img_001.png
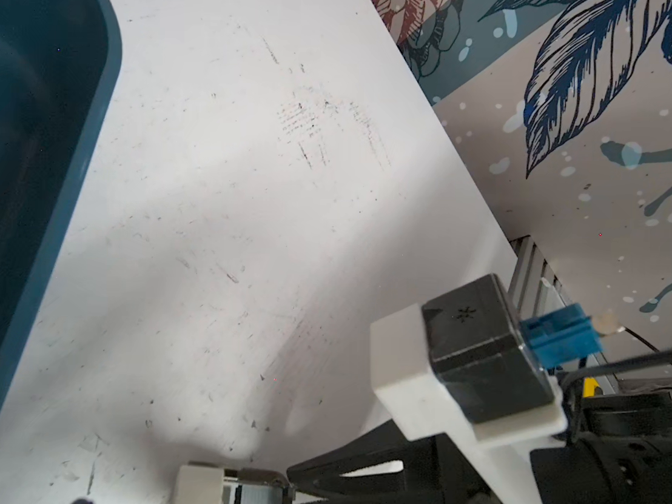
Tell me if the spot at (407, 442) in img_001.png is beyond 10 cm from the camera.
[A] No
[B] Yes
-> B
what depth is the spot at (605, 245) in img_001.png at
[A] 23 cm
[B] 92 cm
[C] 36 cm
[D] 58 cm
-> D
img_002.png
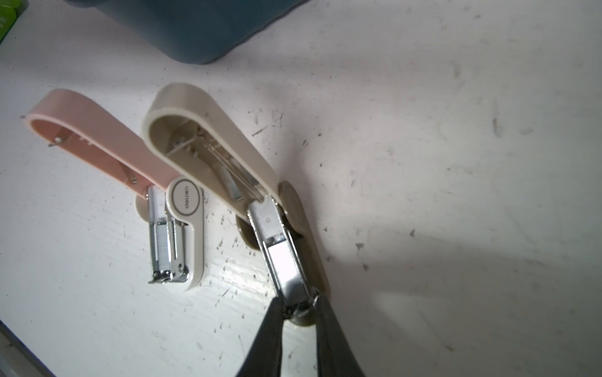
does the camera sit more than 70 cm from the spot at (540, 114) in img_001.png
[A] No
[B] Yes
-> A
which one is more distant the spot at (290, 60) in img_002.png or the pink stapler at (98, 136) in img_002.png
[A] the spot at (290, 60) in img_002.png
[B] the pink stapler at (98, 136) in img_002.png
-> A
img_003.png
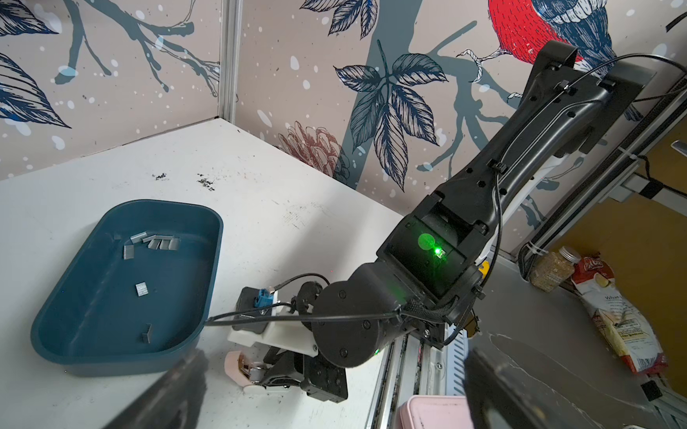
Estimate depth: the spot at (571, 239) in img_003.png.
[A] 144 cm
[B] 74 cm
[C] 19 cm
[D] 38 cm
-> B
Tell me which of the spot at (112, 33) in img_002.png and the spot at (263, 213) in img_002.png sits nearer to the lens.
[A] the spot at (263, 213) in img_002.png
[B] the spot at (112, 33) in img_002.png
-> A
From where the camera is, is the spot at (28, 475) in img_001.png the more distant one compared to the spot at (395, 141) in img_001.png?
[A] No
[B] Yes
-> A
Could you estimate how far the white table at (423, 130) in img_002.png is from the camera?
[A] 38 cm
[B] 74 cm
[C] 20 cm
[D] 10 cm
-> D
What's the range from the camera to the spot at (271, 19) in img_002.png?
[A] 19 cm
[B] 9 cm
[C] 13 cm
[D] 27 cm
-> C
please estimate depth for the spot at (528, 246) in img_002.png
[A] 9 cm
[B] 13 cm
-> A
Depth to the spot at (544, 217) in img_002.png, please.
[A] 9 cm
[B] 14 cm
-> A
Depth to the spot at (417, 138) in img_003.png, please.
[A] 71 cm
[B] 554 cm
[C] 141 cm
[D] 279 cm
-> A
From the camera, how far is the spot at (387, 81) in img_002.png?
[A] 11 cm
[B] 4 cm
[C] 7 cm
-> A
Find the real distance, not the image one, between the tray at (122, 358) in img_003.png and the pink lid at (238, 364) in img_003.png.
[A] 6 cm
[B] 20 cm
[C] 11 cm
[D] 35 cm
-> C
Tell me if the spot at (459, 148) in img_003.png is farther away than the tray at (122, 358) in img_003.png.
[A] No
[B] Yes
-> B
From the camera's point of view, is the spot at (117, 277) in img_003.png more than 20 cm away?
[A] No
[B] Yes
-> B
